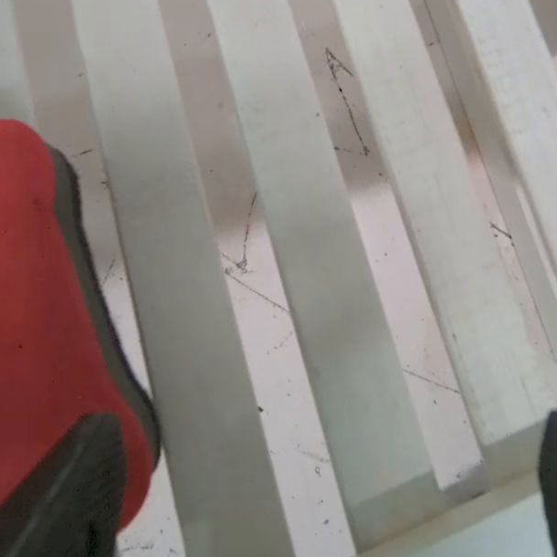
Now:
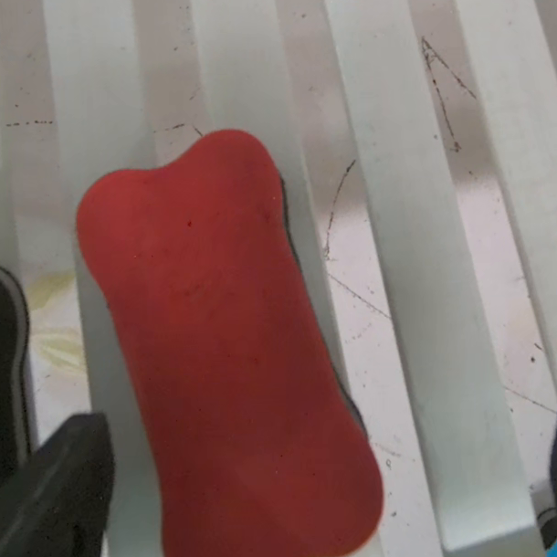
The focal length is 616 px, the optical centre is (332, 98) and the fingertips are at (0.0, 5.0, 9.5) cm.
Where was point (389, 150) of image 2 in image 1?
[272, 129]
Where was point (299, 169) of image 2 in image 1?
[188, 173]
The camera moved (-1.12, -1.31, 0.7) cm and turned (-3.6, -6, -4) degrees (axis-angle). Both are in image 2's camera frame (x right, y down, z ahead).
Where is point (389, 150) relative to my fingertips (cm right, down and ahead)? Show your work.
In image 1: (272, 129)
Lens distortion: small
Without the rotation = (272, 129) rotated by (3.6, 6, 4) degrees = (336, 88)
Parallax in y = 88 − 150 = -62 px
Pixels from centre = 88 − 98 = -10 px
Depth = (focal length × move down − pixels from centre × move ahead) / parallax = (616 × (-1.31) − (-10) × 0.7) / (-62) = (-806.96 − (-7)) / (-62) = -799.96 / (-62) = 12.9 cm
Right of the camera = (x − centre x) × depth / focal length = (389 − 332) × 12.9 / 616 = 1.2 cm
Down from the camera = (y − centre y) × depth / focal length = (150 − 98) × 12.9 / 616 = 1.1 cm
Offset = (right, down, depth) − fingertips = (1.2, 1.1, 12.9) − (0.0, 5.0, 9.5) = (1.2, -3.9, 3.4) cm
Between the fingers? no
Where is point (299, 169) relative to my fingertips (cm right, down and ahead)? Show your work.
In image 1: (188, 173)
Lens distortion: small
Without the rotation = (188, 173) rotated by (3.6, 6, 4) degrees = (252, 125)
Parallax in x = 252 − 299 = -47 px
Pixels from centre = 252 − 332 = -80 px
Depth = (focal length × move right − pixels from centre × move ahead) / parallax = (616 × (-1.12) − (-80) × 0.7) / (-47) = (-689.92 − (-56)) / (-47) = -633.92 / (-47) = 13.5 cm
Right of the camera = (x − centre x) × depth / focal length = (299 − 332) × 13.5 / 616 = -0.7 cm
Down from the camera = (y − centre y) × depth / focal length = (169 − 98) × 13.5 / 616 = 1.6 cm
Offset = (right, down, depth) − fingertips = (-0.7, 1.6, 13.5) − (0.0, 5.0, 9.5) = (-0.7, -3.4, 4.0) cm
Between the fingers? no
